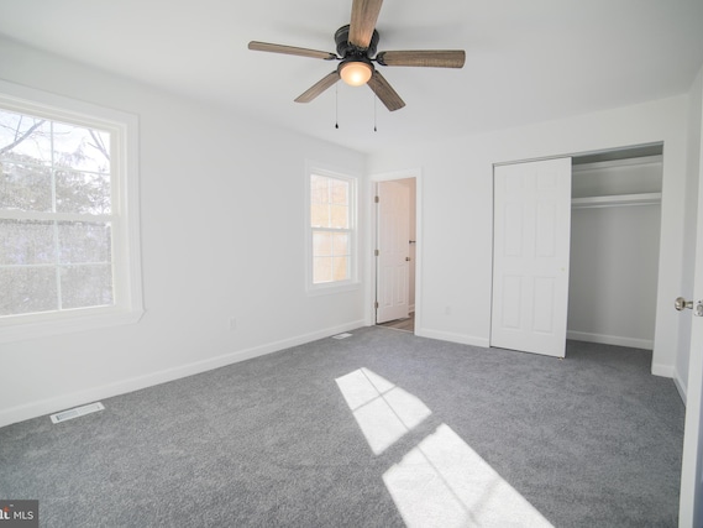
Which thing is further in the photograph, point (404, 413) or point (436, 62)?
point (404, 413)

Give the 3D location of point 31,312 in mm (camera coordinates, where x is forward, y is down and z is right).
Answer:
(2379, 336, -2228)

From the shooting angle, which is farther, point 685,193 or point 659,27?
point 685,193

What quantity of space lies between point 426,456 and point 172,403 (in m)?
1.88

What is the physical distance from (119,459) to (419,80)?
3.23m

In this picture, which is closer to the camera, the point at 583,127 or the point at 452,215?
the point at 583,127

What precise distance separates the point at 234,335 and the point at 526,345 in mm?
3199

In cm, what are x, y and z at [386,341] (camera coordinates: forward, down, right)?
(428, 97, 43)

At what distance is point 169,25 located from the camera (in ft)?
6.74

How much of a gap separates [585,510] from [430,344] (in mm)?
2633

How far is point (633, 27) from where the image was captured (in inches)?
81.5

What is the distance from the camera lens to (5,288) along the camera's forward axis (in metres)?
2.28

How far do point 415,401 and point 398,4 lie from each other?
259 centimetres

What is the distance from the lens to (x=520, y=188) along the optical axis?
12.7 feet

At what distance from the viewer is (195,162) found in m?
3.13

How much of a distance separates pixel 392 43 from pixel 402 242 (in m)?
3.60

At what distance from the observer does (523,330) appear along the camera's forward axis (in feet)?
12.8

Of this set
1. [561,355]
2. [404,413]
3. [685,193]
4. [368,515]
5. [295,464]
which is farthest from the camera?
[561,355]

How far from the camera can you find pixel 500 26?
206 centimetres

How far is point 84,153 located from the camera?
261 cm

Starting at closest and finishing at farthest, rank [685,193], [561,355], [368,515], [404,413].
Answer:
[368,515]
[404,413]
[685,193]
[561,355]

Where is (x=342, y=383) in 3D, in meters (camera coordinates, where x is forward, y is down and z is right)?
(2.97, 1.04, -0.07)

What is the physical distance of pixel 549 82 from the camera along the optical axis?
2.76 metres
